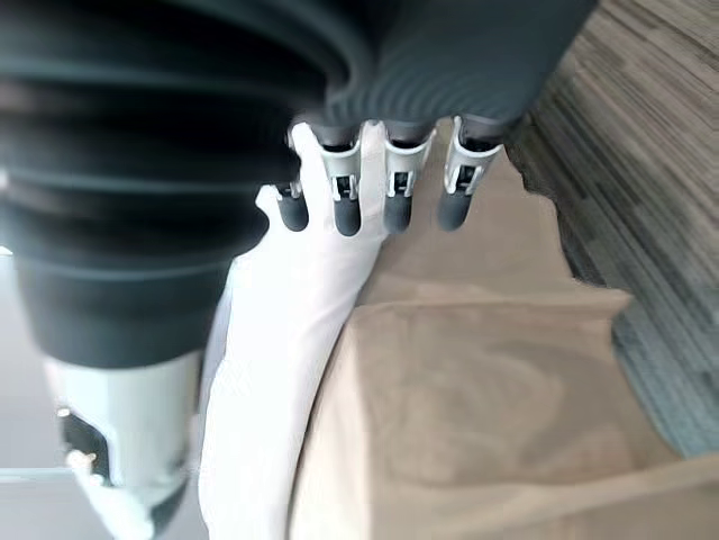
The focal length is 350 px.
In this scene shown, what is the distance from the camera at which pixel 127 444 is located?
0.073 m

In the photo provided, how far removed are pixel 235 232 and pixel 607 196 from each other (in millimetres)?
746

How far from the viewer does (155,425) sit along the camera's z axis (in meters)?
0.074

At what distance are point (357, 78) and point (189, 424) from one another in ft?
0.269

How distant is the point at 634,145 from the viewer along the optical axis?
59.1 cm

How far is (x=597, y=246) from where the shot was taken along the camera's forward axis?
62.2cm

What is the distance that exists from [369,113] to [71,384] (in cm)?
8.3

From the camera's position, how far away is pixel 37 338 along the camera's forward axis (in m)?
0.065

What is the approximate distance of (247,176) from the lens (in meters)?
0.062

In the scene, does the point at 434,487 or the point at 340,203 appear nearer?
the point at 340,203

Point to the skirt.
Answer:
(473, 384)

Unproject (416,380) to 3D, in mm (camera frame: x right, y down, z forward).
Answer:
(62, 78, 299)

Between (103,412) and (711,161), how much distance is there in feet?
2.387

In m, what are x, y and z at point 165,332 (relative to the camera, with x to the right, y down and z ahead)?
(-0.032, 0.008, 0.066)

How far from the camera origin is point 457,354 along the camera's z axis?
0.318 m

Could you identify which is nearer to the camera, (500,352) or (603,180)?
(500,352)

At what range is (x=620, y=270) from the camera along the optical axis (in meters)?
0.580

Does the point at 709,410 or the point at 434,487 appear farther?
the point at 709,410
